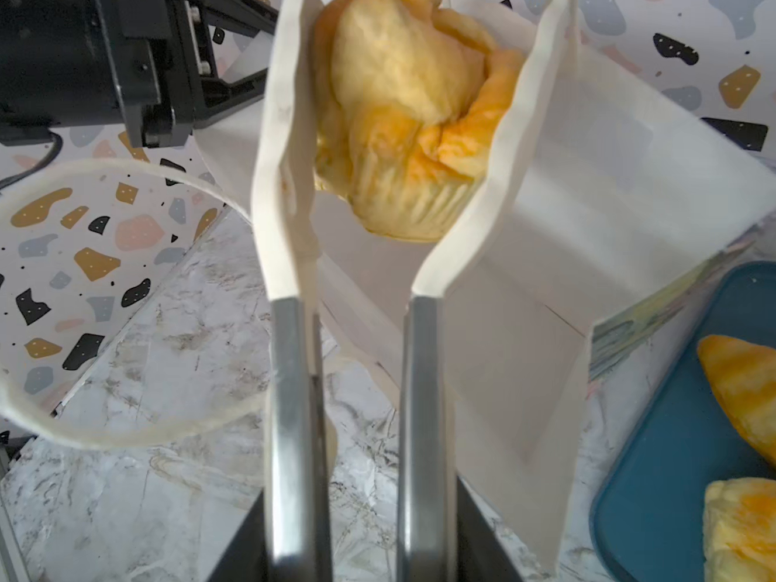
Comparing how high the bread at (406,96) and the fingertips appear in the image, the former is higher.
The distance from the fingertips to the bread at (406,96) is 91 mm.
